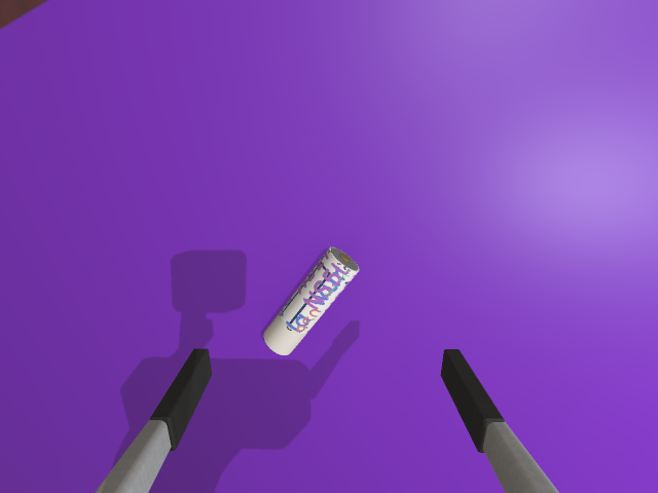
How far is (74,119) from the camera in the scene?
0.171m

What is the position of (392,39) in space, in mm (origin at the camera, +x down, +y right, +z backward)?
(-99, 30, -153)

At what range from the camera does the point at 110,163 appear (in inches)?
7.02

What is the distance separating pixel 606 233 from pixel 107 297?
302 millimetres

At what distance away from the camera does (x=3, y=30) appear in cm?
15.8

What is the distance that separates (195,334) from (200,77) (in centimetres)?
15.7

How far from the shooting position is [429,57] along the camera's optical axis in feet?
0.509

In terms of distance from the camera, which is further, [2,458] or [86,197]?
[2,458]

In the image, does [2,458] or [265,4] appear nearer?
[265,4]

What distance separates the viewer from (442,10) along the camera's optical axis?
14.9 cm

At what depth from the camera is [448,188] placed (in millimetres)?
175

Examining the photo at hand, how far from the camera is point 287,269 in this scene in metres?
0.195

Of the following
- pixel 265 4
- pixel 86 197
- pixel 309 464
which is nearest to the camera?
pixel 265 4

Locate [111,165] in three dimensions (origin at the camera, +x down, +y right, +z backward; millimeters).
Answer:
(-46, -125, -179)

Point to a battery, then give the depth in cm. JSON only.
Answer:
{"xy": [311, 301], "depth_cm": 17.8}

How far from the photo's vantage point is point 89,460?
25.9cm

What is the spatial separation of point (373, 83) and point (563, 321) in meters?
0.179

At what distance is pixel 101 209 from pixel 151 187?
0.036 meters
